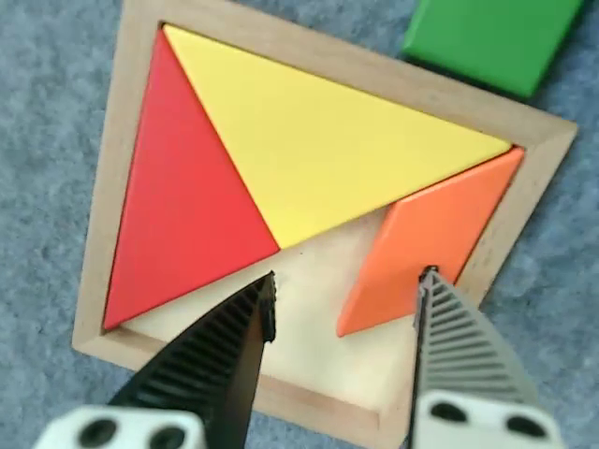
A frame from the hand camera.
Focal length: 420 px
Give an estimate of the distance between the red triangle at (188, 207) and pixel (61, 78).
A: 0.7 in B: 2.1 in C: 1.4 in D: 1.0 in
Answer: B: 2.1 in
How far does the square wooden tray at (374, 76) lie from the point of view of this shot?
A: 4.3 in B: 7.2 in C: 12.2 in
Answer: A: 4.3 in
Has the large yellow triangle at (318, 151) got more than 2 in of space between it and the camera?
A: No B: Yes
Answer: B: Yes
Which of these two is further from the camera: pixel (61, 78), pixel (116, 403)?
A: pixel (61, 78) B: pixel (116, 403)
Answer: A: pixel (61, 78)
Can you tell how far the red triangle at (188, 207) is from the camera?
A: 2.3 in B: 10.4 in C: 1.1 in D: 4.9 in
Answer: D: 4.9 in
Find the distance between the orange parallelogram at (430, 235) and the camera.
A: 1.1 in B: 4.7 in C: 2.3 in
Answer: B: 4.7 in
From the camera's point of view, is pixel (219, 285) or pixel (318, 104) farther away?
A: pixel (318, 104) B: pixel (219, 285)
Answer: B: pixel (219, 285)
